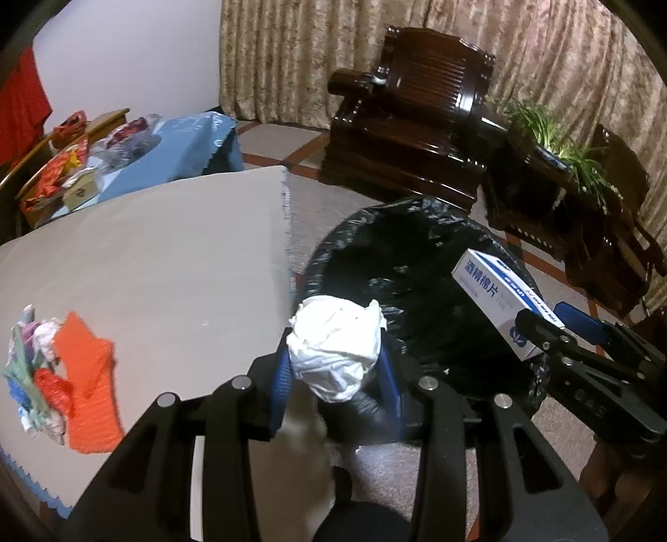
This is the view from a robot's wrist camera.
the crumpled white paper wad at (337, 348) distance from viewpoint ... 4.1 inches
point (229, 203) camera distance ... 15.8 inches
the tabletop at (166, 259) range from camera ... 12.5 inches
